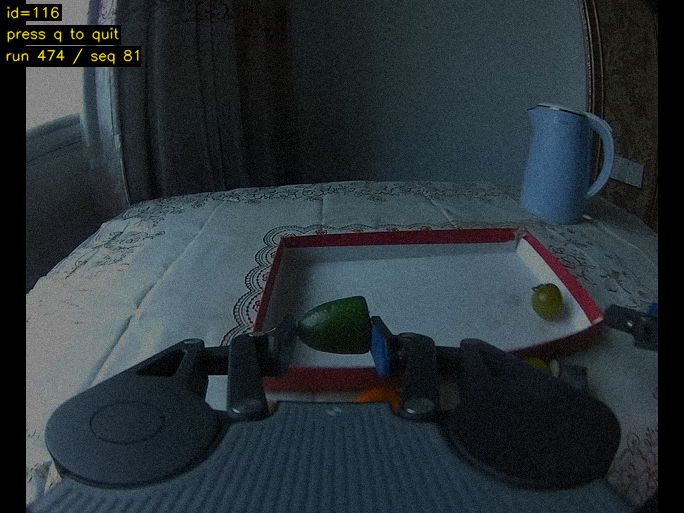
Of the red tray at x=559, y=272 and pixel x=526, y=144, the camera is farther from pixel x=526, y=144.
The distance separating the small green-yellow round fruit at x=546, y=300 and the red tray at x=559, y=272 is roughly 0.065 m.
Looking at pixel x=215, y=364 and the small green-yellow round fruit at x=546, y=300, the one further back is the small green-yellow round fruit at x=546, y=300.
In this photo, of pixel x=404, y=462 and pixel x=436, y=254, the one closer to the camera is pixel x=404, y=462.
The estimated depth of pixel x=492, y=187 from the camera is 0.625 m.
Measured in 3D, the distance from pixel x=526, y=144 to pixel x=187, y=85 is 1.254 m.
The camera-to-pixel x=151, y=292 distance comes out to 0.302 m.
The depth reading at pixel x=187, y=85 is 0.693 m.
